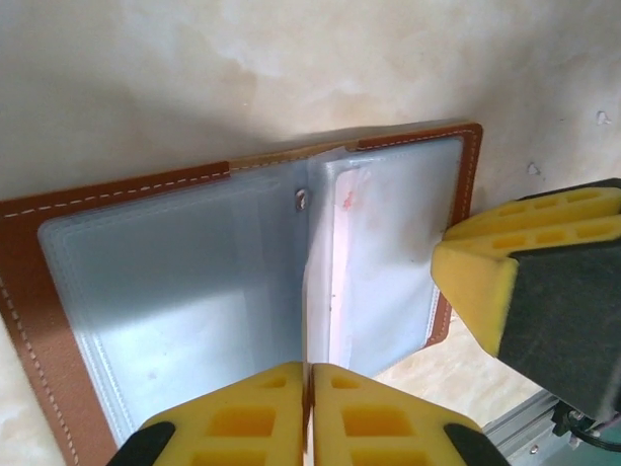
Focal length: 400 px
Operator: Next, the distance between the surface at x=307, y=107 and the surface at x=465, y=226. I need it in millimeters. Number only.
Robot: 83
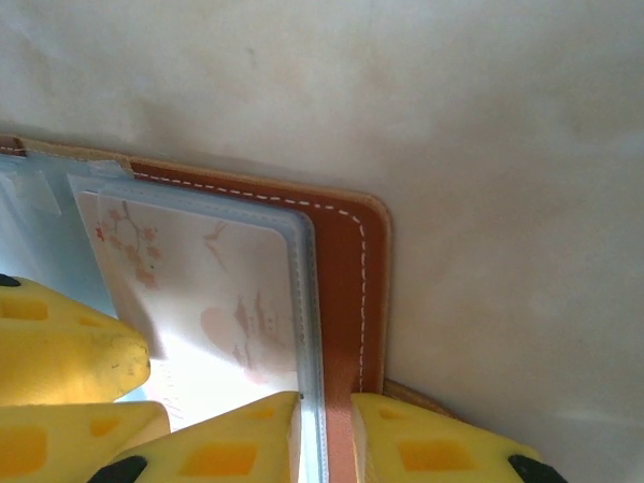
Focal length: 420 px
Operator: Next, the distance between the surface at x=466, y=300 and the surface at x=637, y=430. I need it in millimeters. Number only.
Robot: 34
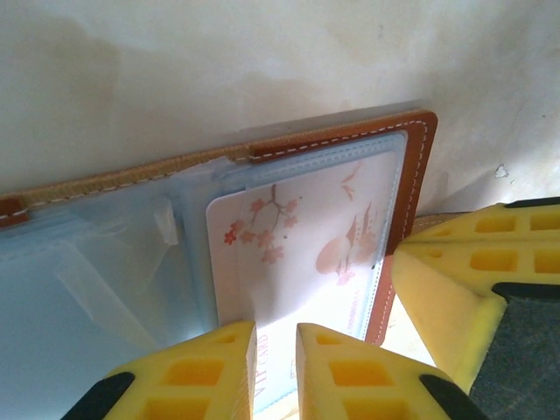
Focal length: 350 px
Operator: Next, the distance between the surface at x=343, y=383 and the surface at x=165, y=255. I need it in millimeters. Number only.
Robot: 47
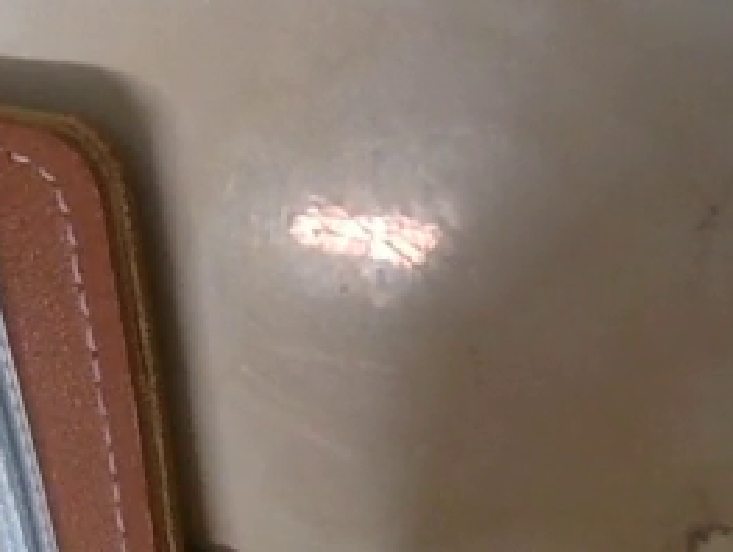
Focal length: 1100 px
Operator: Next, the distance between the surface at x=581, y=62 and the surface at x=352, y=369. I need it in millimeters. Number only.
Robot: 30
